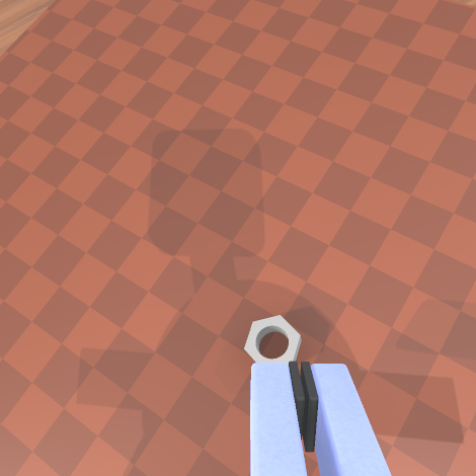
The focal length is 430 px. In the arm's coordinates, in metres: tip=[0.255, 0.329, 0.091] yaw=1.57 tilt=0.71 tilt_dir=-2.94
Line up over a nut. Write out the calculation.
Nut: pixel (270, 327)
Where the gripper would land if lowered vertically: (303, 398)
Offset right in the picture ≈ -0.009 m
Offset up in the picture ≈ 0.021 m
Picture right, in the arm's axes = (cos(yaw), sin(yaw)) = (cos(1.57), sin(1.57)) = (0.001, 1.000)
Picture up, in the arm's axes = (-sin(yaw), cos(yaw)) = (-1.000, 0.001)
Move = offset right × picture right + offset up × picture up = -0.009 × (0.001, 1.000) + 0.021 × (-1.000, 0.001) = (-0.021, -0.009) m
Target = tip + move = (0.255, 0.329) + (-0.021, -0.009) = (0.234, 0.320) m
Length of the move = √((-0.021)² + (-0.009)²) = 0.023 m
Lined up to begin with (within 0.02 m)? 0.023 ≥ 0.02, so no
